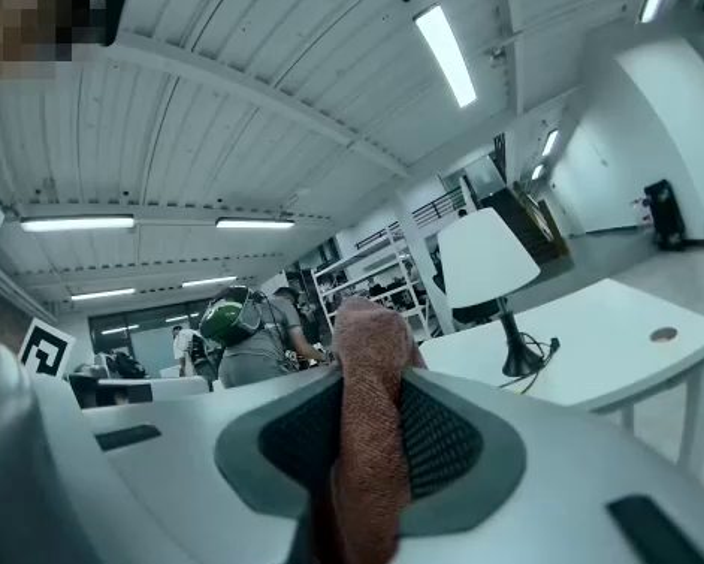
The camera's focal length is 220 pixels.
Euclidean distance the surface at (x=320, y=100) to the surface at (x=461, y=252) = 2.2 m
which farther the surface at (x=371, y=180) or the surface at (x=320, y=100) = the surface at (x=371, y=180)
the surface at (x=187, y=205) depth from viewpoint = 2.6 m
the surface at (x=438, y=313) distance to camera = 3.5 m
